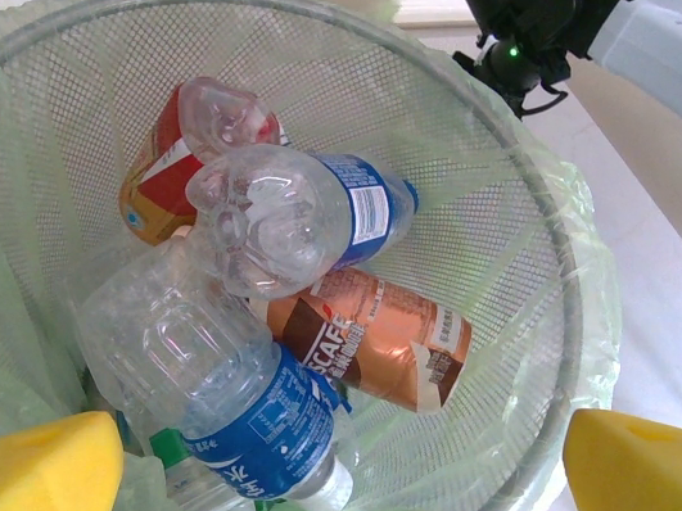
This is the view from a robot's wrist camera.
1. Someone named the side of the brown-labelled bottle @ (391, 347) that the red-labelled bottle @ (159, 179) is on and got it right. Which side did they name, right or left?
left
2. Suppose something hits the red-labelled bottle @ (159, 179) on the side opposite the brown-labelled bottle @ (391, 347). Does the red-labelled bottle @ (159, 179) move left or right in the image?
right
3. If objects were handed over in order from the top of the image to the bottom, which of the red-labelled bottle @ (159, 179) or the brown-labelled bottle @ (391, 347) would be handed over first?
the red-labelled bottle
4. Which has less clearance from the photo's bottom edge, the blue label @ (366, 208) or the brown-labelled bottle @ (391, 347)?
the brown-labelled bottle
